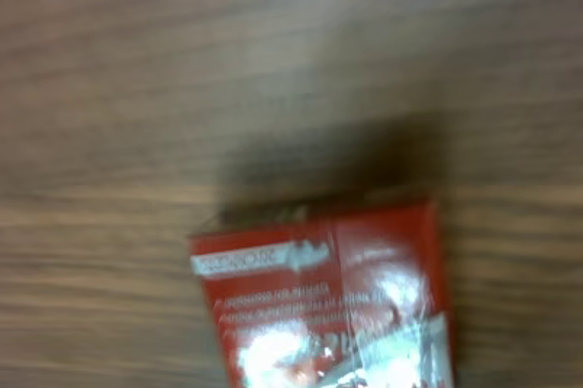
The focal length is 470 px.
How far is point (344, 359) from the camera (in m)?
0.14
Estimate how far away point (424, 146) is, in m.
0.15
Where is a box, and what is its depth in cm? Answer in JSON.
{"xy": [319, 272], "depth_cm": 13.3}
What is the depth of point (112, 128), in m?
0.15
